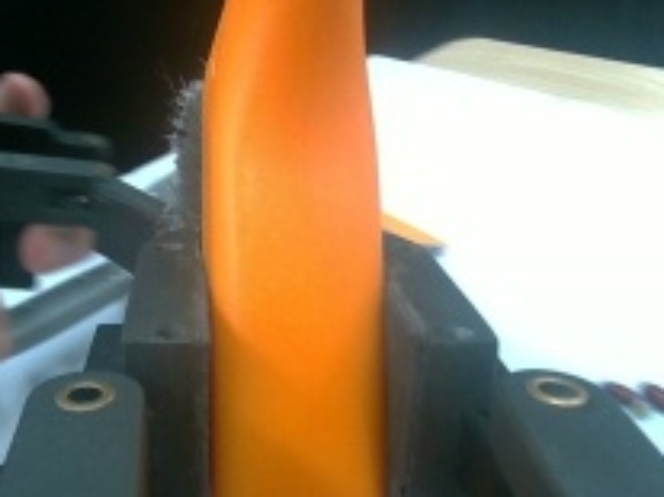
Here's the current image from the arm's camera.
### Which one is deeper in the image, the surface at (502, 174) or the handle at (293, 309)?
surface at (502, 174)

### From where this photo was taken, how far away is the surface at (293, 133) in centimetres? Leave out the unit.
7.8

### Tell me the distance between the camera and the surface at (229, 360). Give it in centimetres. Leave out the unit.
8.1

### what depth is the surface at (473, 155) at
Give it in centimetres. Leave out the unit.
46.5

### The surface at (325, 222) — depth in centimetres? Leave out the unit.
7.8

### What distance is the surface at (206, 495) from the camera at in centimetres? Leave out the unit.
7.8

